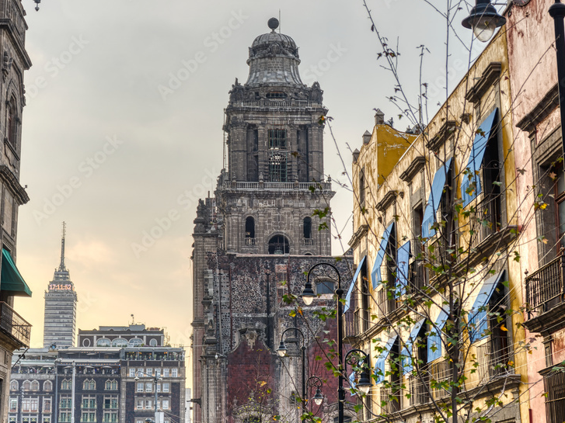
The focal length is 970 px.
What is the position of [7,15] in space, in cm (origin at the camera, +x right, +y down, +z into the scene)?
(-819, -584, 2863)

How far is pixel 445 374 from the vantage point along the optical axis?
2394cm

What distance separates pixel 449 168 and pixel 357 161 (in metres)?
15.6

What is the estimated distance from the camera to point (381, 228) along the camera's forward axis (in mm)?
32452

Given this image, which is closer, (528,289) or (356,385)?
(356,385)

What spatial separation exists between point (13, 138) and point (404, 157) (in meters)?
12.3

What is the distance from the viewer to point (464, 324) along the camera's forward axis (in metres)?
13.3

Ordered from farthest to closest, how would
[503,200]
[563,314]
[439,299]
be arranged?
[439,299] → [503,200] → [563,314]

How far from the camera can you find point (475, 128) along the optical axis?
21.9 m

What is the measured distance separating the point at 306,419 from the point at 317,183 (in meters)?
3.36

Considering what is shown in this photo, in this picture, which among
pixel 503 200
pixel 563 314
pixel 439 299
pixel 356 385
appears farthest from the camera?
pixel 439 299

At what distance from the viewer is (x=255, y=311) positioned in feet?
261

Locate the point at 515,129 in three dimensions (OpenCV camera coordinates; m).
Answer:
(4.74, -1.68, 19.91)

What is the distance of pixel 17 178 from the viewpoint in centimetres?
3044

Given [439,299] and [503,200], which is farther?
[439,299]

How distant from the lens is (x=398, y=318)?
27.3 meters

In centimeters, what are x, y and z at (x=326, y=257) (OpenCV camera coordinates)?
(354, 367, 7774)

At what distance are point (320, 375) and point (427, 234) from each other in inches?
1753

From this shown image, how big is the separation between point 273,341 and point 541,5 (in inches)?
2417

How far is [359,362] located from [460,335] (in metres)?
2.45

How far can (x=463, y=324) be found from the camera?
13678mm

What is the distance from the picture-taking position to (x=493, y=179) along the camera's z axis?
2188 cm

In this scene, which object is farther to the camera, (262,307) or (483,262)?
(262,307)
